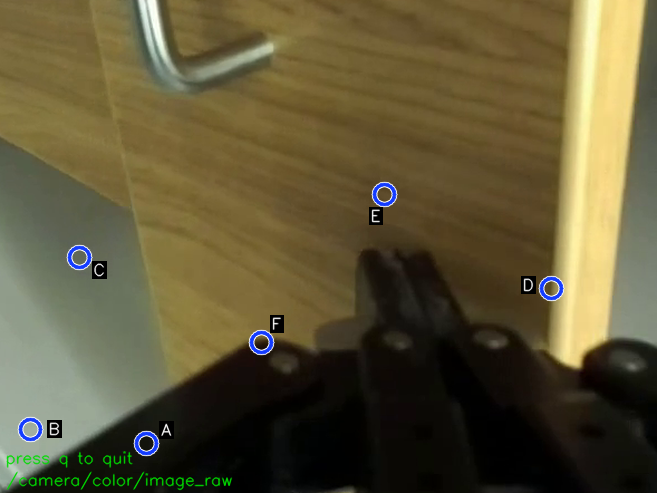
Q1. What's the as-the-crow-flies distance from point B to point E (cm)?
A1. I'd say 32 centimeters.

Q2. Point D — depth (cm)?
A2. 15 centimeters or so.

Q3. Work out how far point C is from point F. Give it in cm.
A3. Looks like 48 centimeters.

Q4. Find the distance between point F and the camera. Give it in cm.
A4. Close to 12 centimeters.

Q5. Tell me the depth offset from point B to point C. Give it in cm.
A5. 15 centimeters behind.

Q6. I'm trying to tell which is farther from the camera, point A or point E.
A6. The more distant is point E.

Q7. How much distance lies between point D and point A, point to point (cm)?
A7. Just about 8 centimeters.

